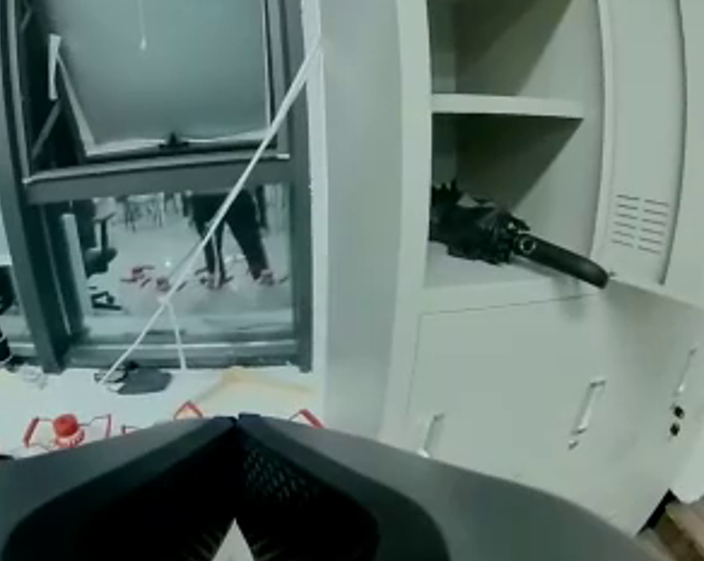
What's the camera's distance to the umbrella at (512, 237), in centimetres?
around 47.5 centimetres
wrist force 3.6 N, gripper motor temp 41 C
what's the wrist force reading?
3.6 N
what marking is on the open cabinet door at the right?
It has a set of short horizontal vent slots.
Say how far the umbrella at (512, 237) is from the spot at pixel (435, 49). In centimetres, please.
around 46.6 centimetres
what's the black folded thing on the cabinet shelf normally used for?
keeping rain off
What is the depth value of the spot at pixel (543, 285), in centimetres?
around 45.5 centimetres
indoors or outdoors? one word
Indoors
